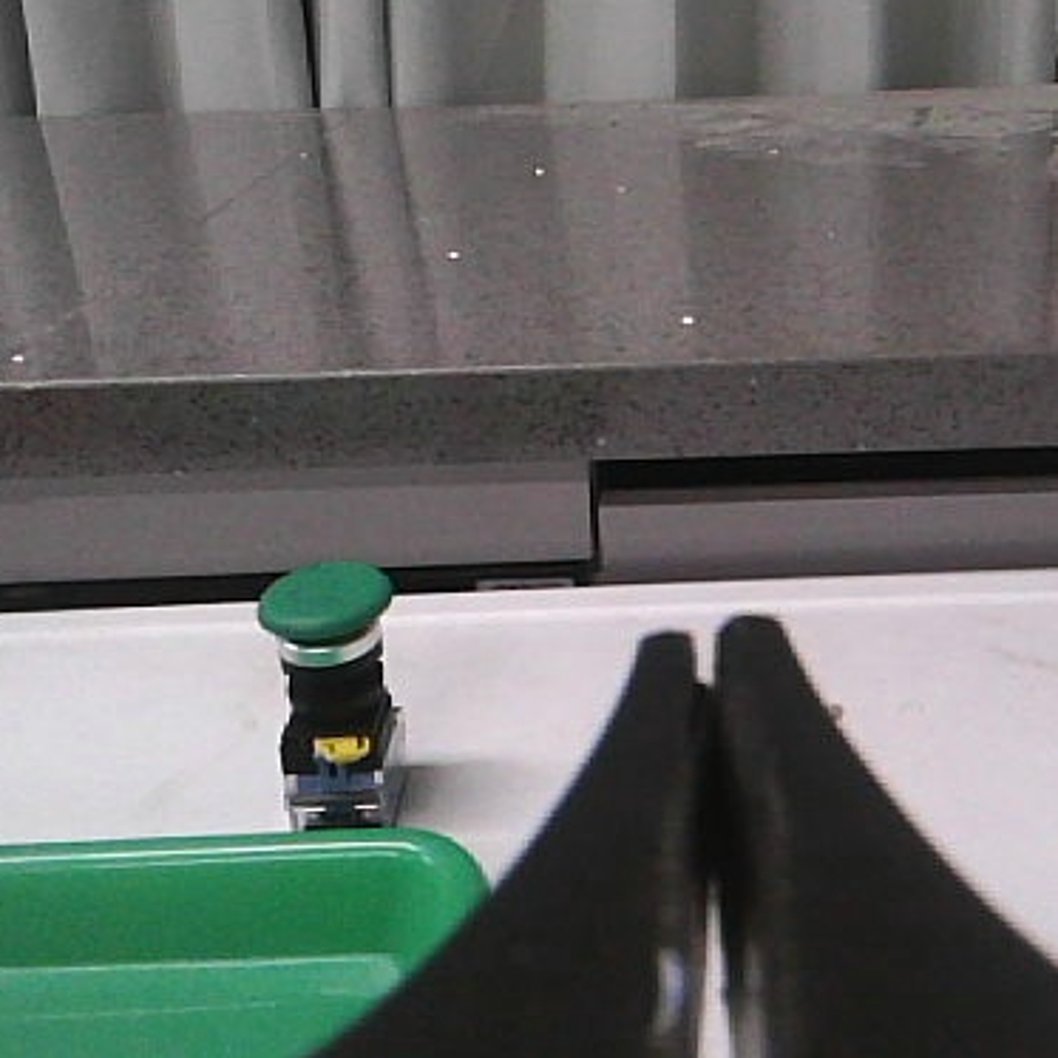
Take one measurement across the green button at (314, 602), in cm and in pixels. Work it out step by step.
True size ≈ 3.7 cm
Edges: (262, 602), (387, 602)
Apparent size = 387 - 262 = 125 px
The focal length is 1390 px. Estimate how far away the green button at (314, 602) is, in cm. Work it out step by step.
Depth = focal length · true size / apparent size = 1390 · 3.7 / 125 = 41.1 cm
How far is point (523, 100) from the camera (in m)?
1.16
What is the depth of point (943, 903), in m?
0.07
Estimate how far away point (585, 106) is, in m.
1.10
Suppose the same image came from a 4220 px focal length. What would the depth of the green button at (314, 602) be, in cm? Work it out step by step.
Depth = focal length · true size / apparent size = 4220 · 3.7 / 125 = 124.9 cm
